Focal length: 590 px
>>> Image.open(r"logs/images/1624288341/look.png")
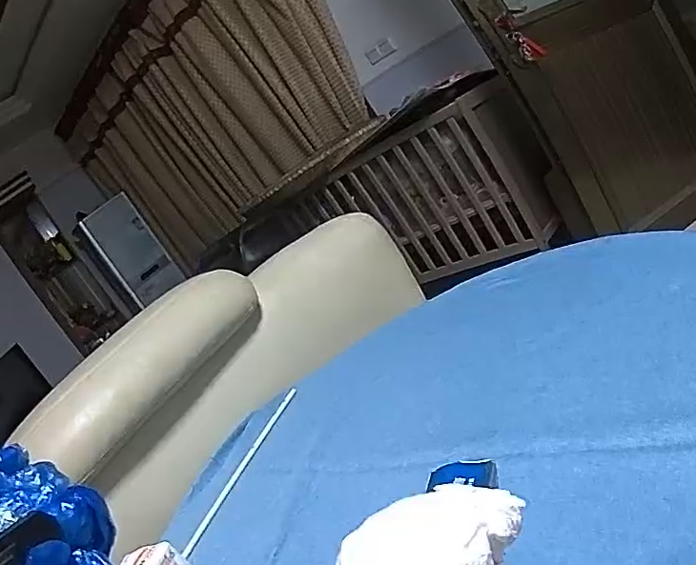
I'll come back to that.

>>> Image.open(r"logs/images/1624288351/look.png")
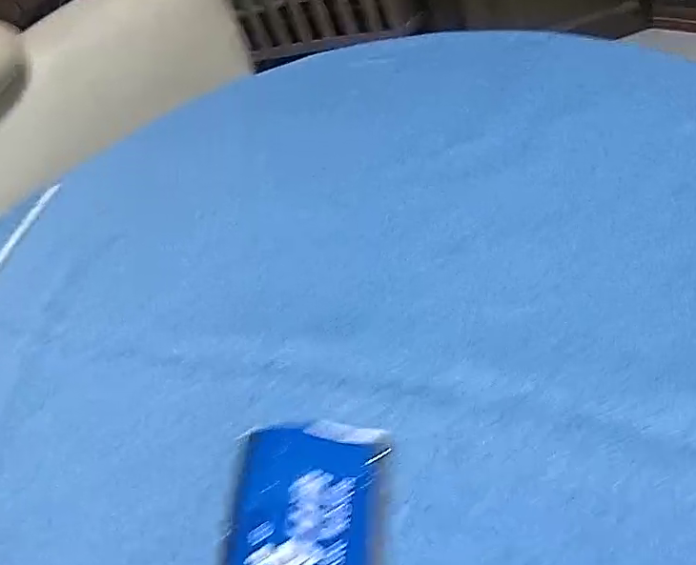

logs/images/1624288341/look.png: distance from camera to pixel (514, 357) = 59 centimeters
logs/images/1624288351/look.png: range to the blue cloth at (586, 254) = 28 centimeters
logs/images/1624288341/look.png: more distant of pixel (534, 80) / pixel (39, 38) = Pixel (39, 38)
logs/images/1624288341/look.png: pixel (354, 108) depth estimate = 309 centimeters
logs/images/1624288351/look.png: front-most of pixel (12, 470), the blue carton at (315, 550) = The blue carton at (315, 550)
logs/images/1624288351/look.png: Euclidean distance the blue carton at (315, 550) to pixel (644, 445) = 13 centimeters
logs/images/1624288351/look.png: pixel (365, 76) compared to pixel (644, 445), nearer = Pixel (644, 445)
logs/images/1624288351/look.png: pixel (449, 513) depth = 20 centimeters
